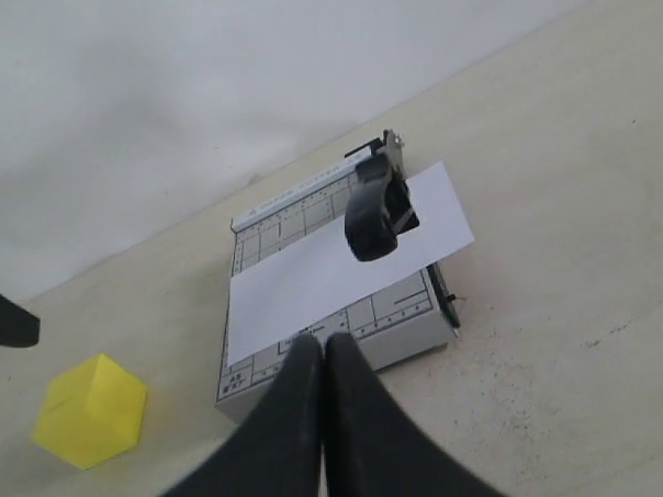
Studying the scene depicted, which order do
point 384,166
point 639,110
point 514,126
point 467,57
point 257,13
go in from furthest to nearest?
1. point 467,57
2. point 257,13
3. point 514,126
4. point 639,110
5. point 384,166

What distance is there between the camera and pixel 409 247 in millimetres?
400

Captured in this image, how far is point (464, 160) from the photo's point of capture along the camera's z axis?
1.641 ft

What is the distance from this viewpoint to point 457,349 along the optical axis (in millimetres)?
366

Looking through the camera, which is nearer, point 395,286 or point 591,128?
point 395,286

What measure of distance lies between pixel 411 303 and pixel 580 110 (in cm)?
24.3

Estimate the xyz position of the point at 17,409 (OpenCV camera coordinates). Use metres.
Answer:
(-0.357, 0.183, 0.623)

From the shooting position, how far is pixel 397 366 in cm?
38.2

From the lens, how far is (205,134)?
0.645 metres

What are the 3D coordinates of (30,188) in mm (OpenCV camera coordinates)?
(-380, -76, 681)

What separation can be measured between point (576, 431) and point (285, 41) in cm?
46.0

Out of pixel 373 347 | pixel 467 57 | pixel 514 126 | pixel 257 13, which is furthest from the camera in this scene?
pixel 467 57

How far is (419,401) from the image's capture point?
355 mm

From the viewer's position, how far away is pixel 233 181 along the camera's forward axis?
0.696 m

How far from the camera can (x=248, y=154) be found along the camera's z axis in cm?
66.9

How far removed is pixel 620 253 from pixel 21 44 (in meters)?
0.589

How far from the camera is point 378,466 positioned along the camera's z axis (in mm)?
70

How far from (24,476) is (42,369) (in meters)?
0.160

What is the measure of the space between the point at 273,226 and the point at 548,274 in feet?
0.844

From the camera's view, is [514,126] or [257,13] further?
[257,13]

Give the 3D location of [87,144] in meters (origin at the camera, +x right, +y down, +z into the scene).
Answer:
(-0.292, -0.125, 0.644)

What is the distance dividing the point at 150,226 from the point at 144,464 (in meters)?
0.366

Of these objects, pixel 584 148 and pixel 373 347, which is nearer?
pixel 373 347
